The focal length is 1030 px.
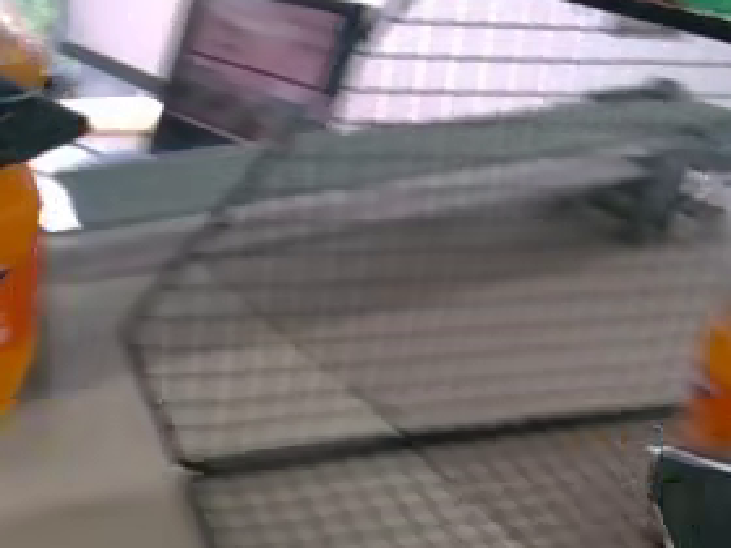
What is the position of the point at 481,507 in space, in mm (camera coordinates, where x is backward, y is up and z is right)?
(-412, -93, 46)

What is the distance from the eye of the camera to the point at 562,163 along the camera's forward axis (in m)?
0.656

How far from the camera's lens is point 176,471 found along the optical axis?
413mm

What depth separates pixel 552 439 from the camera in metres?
0.461

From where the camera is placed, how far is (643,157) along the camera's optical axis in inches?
27.45

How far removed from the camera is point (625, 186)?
716mm

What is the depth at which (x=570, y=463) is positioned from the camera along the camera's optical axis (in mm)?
448

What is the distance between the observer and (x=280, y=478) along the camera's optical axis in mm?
414

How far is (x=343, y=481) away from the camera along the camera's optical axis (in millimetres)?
417

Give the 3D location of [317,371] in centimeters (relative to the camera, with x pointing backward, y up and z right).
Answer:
(-49.2, -4.7, -2.3)

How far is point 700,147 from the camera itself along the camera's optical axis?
717 mm
